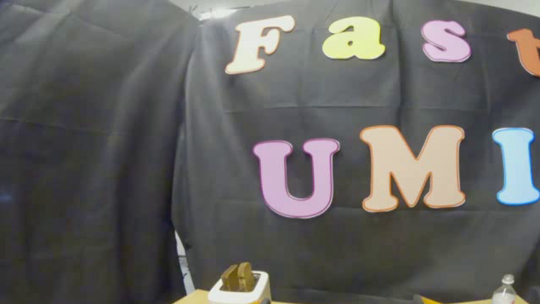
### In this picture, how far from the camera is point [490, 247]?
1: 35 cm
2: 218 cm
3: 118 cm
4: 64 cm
4

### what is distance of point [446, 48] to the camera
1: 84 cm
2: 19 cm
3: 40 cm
1

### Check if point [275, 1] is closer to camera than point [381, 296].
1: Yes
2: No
2

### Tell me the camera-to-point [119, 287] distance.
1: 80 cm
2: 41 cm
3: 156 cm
1

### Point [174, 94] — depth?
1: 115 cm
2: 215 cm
1

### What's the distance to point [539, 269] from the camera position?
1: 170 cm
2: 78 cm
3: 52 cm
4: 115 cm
3

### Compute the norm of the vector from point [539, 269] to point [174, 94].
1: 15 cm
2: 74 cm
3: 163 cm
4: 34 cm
3

